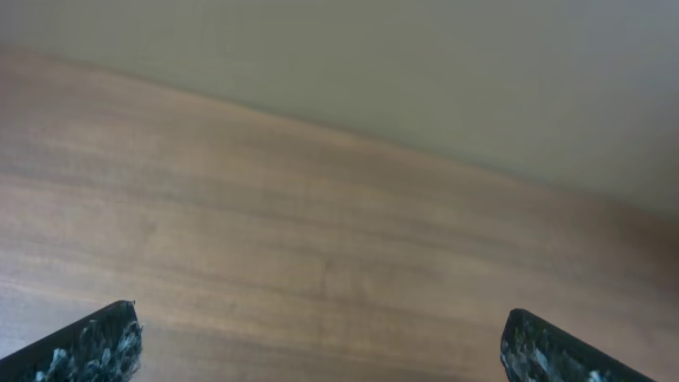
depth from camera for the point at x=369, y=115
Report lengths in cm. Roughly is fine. Roughly 61 centimetres.
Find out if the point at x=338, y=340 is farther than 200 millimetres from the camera Yes.
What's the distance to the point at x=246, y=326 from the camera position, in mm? Roughly 292 millimetres.
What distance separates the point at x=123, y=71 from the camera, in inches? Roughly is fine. Roughly 22 inches.
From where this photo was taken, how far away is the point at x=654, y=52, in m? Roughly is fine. Roughly 0.56 metres.
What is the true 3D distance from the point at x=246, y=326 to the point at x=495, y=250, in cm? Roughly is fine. Roughly 32 centimetres.
